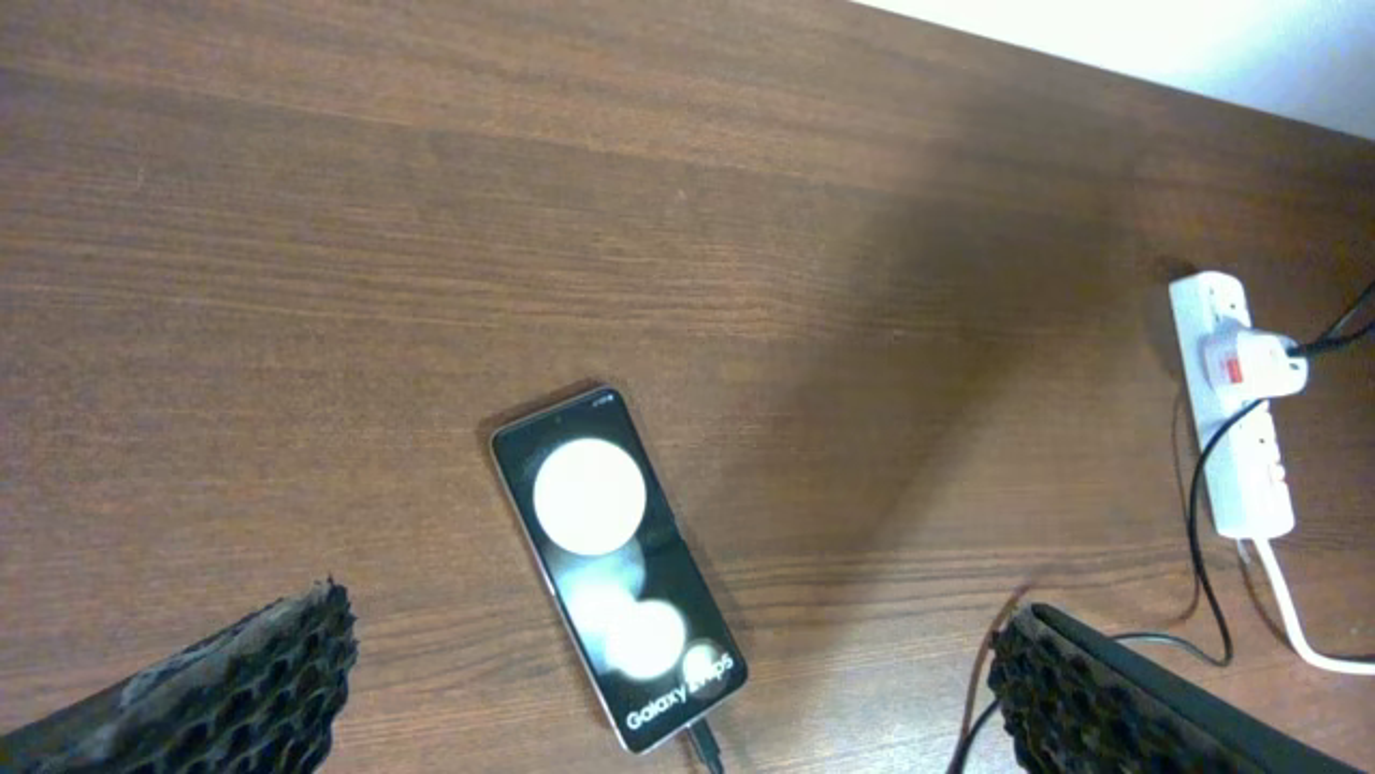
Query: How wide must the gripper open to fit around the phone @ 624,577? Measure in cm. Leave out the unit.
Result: 6.9
